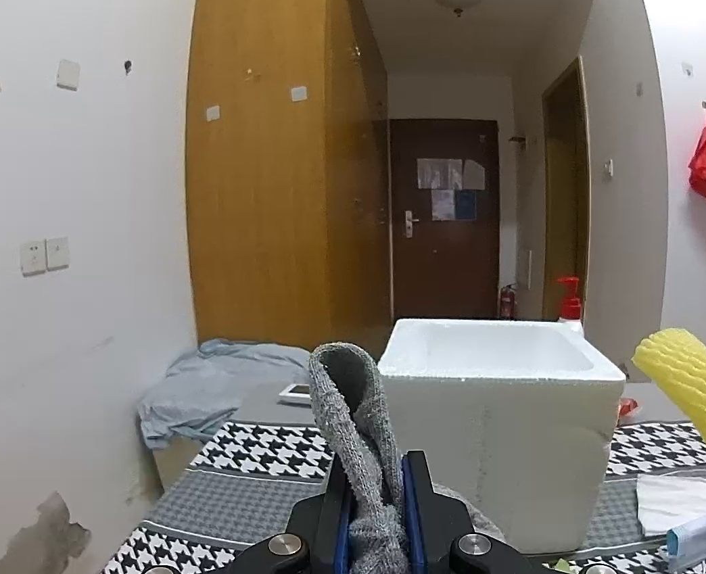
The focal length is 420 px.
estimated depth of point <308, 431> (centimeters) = 51.7
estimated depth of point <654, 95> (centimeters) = 116.2
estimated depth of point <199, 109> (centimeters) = 152.5
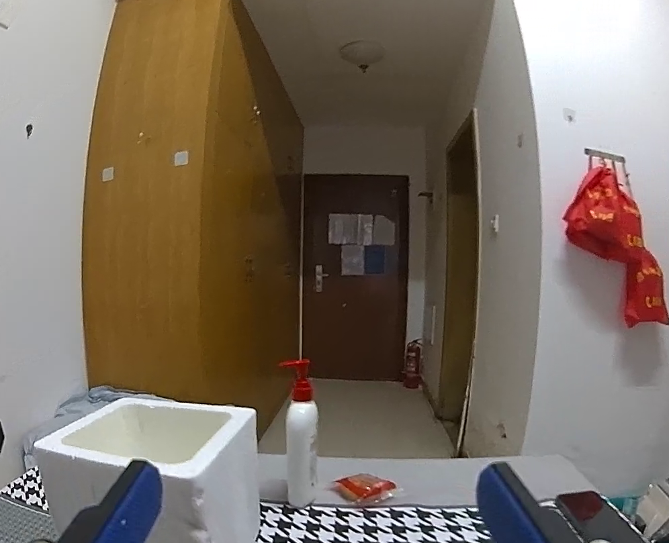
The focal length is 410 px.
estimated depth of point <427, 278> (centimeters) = 378.4
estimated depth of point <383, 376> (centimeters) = 395.3
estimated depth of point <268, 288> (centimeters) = 266.5
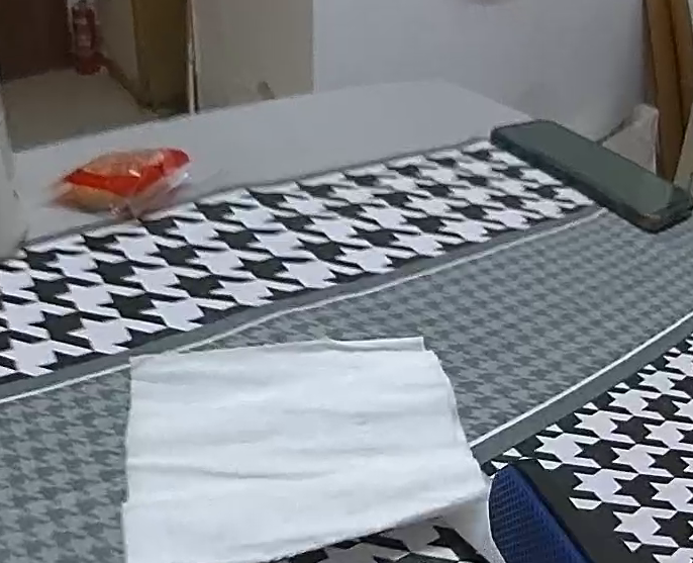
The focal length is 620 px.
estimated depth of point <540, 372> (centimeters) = 26.7
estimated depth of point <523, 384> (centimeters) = 26.0
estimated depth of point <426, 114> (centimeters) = 53.2
